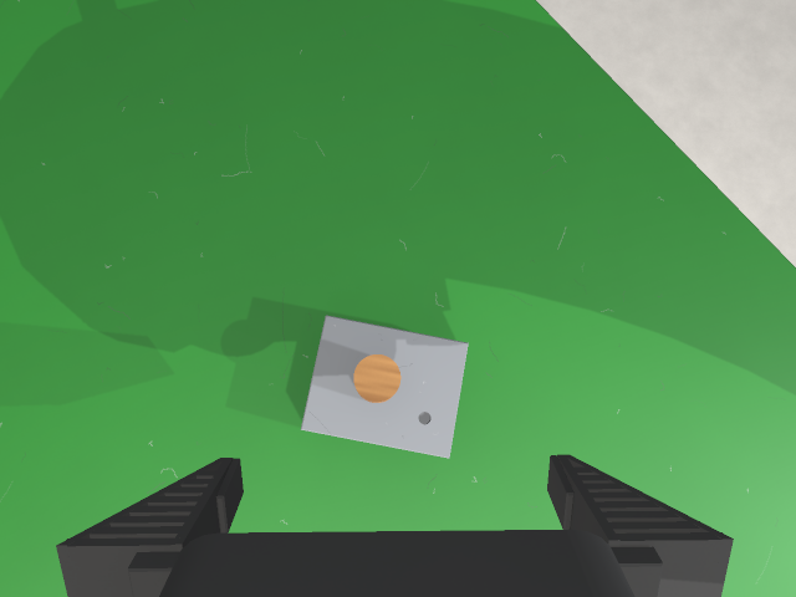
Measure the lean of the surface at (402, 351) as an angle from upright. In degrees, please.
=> 90°.
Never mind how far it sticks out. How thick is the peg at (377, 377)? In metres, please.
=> 0.019 m.
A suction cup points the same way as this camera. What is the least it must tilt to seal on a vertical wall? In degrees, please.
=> 78°.
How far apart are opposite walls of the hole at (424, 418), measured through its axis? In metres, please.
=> 0.005 m.
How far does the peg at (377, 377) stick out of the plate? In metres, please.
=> 0.016 m.
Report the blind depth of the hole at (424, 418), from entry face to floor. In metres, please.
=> 0.005 m.
